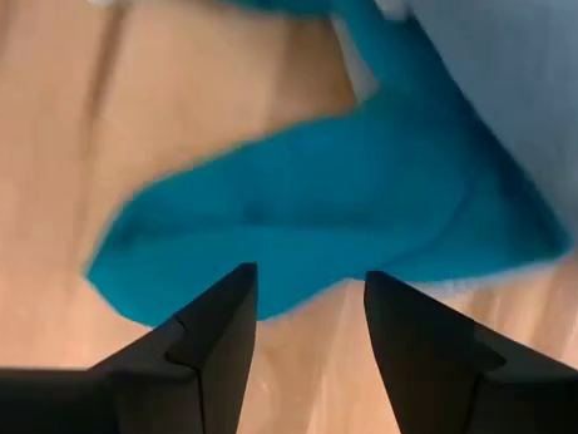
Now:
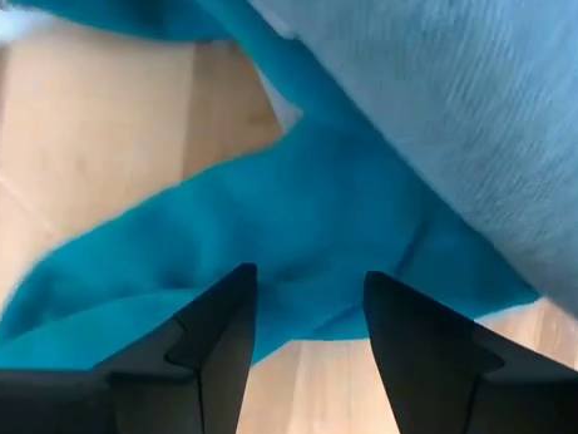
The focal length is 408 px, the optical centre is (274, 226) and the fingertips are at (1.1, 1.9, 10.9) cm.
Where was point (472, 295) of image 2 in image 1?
[503, 251]
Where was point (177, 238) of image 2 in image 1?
[255, 185]
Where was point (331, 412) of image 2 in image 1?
[365, 354]
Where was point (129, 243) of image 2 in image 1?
[217, 182]
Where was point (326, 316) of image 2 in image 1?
[377, 260]
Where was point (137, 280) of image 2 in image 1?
[220, 214]
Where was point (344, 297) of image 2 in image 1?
[394, 246]
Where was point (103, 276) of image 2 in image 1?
[192, 207]
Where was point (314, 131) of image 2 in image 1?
[391, 103]
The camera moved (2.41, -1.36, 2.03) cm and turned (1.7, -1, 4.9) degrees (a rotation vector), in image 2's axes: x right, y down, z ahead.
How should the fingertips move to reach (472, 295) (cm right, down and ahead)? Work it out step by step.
Match in image 1: (503, 251)
Lens distortion: small
With the camera's turn undone = (503, 251) rotated by (-1.7, 1, -4.9) degrees = (515, 243)
Shift in y = 243 − 295 = -52 px
Pixels from centre = 243 − 226 = 17 px
Depth = (focal length × move down − pixels from centre × move ahead) ÷ shift = (408 × (-1.36) − 17 × 2.03) ÷ (-52) = (-554.88 − 34.51) ÷ (-52) = -589.39 ÷ (-52) = 11.3 cm
Right of the camera = (x − centre x) × depth ÷ focal length = (472 − 274) × 11.3 ÷ 408 = 5.5 cm
Down from the camera = (y − centre y) × depth ÷ focal length = (295 − 226) × 11.3 ÷ 408 = 1.9 cm
Offset = (right, down, depth) − fingertips = (5.5, 1.9, 11.3) − (1.1, 1.9, 10.9) = (4.4, 0.0, 0.4) cm
Between the fingers? maybe
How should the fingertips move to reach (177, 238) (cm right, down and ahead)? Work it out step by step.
Match in image 1: (255, 185)
Lens distortion: small
With the camera's turn undone = (255, 185) rotated by (-1.7, 1, -4.9) degrees = (259, 199)
Shift in x = 259 − 177 = 82 px
Pixels from centre = 259 − 274 = -15 px
Depth = (focal length × move right − pixels from centre × move ahead) ÷ shift = (408 × 2.41 − (-15) × 2.03) ÷ 82 = (983.28 − (-30.45)) ÷ 82 = 1013.73 ÷ 82 = 12.4 cm
Right of the camera = (x − centre x) × depth ÷ focal length = (177 − 274) × 12.4 ÷ 408 = -2.9 cm
Down from the camera = (y − centre y) × depth ÷ focal length = (238 − 226) × 12.4 ÷ 408 = 0.4 cm
Offset = (right, down, depth) − fingertips = (-2.9, 0.4, 12.4) − (1.1, 1.9, 10.9) = (-4.0, -1.5, 1.5) cm
Between the fingers? no
